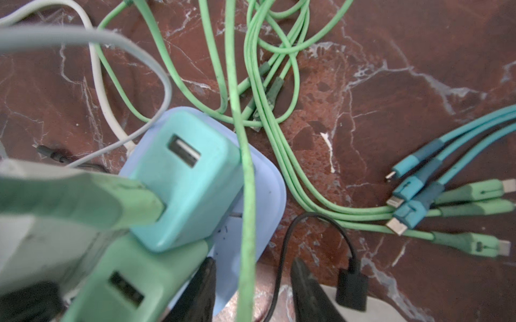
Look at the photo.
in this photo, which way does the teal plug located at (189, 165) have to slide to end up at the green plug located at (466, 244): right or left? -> right
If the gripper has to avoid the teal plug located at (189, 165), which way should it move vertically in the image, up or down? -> down
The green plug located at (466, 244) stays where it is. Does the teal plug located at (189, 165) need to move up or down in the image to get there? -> down
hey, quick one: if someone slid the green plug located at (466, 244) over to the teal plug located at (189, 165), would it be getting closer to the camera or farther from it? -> closer
